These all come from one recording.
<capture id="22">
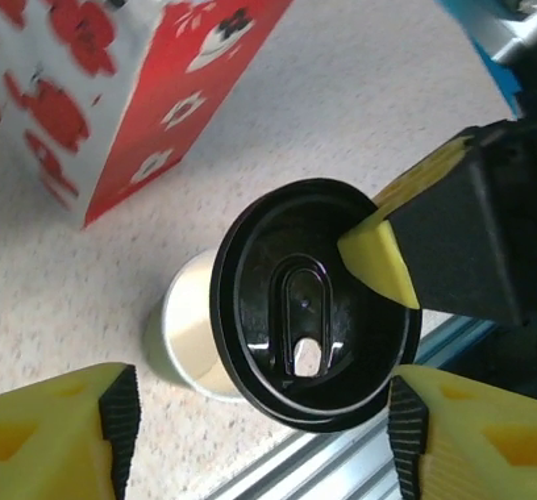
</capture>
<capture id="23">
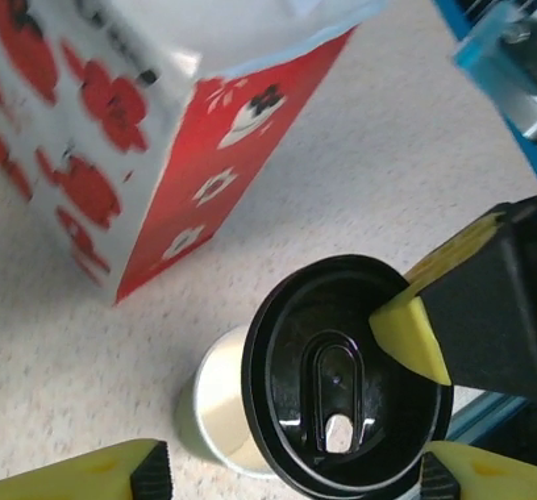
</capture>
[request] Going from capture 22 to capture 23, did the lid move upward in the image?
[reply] no
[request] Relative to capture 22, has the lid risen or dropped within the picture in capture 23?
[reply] dropped
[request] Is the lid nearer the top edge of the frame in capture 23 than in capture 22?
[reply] no
